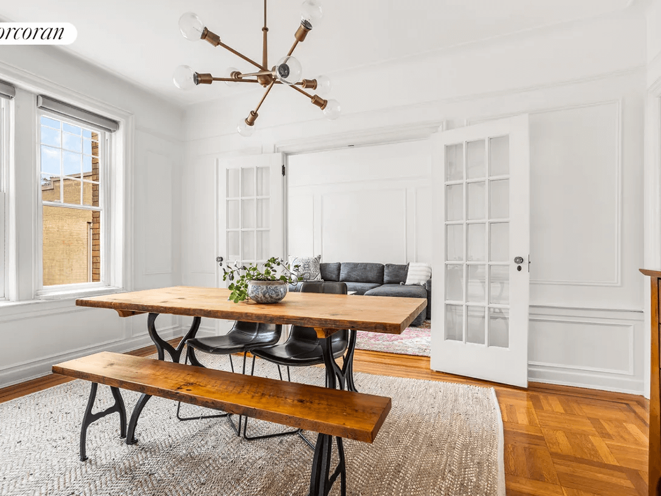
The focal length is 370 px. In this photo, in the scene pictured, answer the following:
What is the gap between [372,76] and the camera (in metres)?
3.57

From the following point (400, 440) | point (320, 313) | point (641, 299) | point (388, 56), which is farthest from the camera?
point (388, 56)

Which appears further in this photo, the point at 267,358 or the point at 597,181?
the point at 597,181

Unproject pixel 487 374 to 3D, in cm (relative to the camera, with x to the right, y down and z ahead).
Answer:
(126, 102, 304)

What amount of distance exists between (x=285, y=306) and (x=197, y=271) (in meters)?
2.92

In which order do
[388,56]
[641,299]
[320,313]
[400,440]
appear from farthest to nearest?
[388,56]
[641,299]
[400,440]
[320,313]

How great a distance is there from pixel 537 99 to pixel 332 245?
4802mm

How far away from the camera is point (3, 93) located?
2815mm

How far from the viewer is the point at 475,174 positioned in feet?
10.3

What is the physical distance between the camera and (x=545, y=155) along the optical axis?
3.02 metres

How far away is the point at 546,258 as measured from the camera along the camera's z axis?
119 inches

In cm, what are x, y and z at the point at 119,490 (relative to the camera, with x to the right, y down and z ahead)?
(-93, 107, 163)

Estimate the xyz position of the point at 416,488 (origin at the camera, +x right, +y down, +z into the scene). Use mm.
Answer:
(380, 1066, 1666)

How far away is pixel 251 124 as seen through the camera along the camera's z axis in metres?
2.40

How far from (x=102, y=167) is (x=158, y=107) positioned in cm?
96

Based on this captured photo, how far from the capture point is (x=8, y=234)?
2925 mm

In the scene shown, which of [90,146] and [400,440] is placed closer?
[400,440]

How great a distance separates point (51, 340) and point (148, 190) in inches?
69.5

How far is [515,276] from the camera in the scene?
2940mm

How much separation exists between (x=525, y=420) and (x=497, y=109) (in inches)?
93.8

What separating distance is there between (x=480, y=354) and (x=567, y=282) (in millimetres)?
874

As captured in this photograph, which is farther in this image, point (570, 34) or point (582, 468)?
point (570, 34)

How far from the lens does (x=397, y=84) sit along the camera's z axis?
3.49 meters
